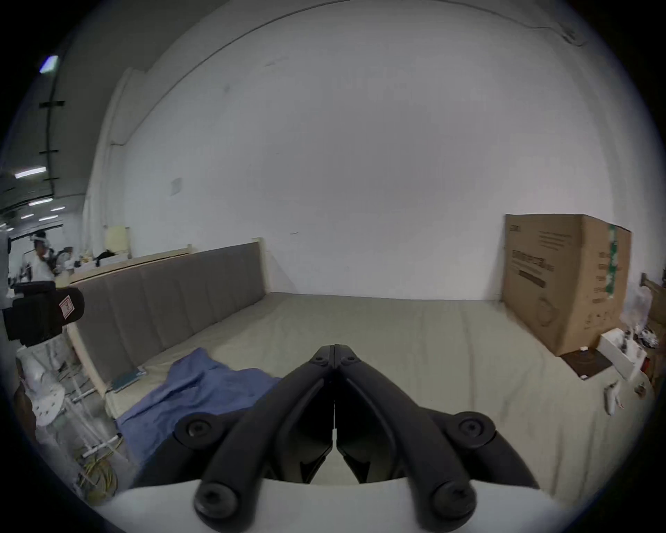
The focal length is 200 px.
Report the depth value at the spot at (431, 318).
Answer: It's 80.0 cm away.
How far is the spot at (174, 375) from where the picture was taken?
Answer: Approximately 42.4 cm.
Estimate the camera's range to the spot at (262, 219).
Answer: Approximately 124.2 cm.
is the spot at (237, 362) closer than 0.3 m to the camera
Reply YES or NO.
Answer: NO.
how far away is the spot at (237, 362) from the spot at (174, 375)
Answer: Around 22.6 cm, point to point.
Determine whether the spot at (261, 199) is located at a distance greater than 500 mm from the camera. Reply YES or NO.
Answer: YES.
